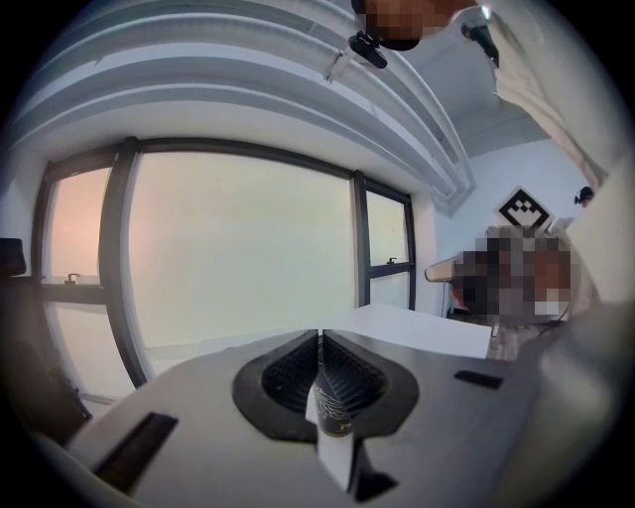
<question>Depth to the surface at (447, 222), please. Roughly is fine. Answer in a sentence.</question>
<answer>The range from the camera to the surface at (447, 222) is 197 cm.</answer>
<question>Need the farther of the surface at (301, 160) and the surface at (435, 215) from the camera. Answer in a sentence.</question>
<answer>As for the surface at (301, 160) and the surface at (435, 215), the farther away is the surface at (435, 215).</answer>
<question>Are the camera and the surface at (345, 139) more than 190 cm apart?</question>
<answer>no</answer>
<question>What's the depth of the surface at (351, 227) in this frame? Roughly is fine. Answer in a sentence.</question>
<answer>The surface at (351, 227) has a depth from the camera of 129 cm.</answer>
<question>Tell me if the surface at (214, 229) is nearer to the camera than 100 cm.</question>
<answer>yes</answer>
